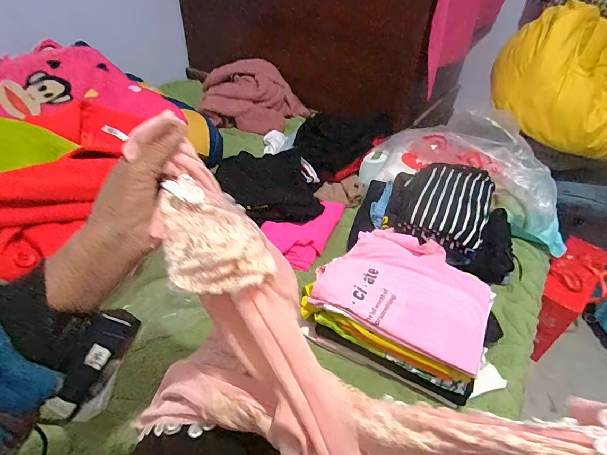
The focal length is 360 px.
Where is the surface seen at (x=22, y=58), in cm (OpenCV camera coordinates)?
(-73.4, -44.1, 93.3)

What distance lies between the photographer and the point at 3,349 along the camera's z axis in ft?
0.781

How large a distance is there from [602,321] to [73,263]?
1.468 meters

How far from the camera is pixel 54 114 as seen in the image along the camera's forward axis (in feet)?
2.843

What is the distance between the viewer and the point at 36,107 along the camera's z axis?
0.871m

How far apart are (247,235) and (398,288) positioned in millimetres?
372

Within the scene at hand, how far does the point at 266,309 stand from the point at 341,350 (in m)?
0.355

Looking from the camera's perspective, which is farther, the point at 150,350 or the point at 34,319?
the point at 150,350

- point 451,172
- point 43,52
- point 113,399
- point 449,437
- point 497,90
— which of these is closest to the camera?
point 449,437

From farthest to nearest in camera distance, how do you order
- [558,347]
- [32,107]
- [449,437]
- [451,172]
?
[558,347]
[32,107]
[451,172]
[449,437]

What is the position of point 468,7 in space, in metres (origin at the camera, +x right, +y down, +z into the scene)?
(0.479, -0.640, 1.039)

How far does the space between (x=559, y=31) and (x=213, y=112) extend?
3.372ft

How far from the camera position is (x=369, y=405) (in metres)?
0.309

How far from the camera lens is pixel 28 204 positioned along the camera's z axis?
604mm

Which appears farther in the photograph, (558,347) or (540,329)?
(558,347)

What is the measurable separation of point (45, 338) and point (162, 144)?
0.171m

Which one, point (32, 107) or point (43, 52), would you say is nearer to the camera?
point (32, 107)

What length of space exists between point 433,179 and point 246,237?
1.741 ft

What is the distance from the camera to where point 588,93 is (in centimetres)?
94.2

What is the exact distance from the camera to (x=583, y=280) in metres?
1.041

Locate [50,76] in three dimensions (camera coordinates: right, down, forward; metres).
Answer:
(-0.650, -0.389, 0.919)

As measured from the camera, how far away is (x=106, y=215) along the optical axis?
276 millimetres

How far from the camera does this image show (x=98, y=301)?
0.289m
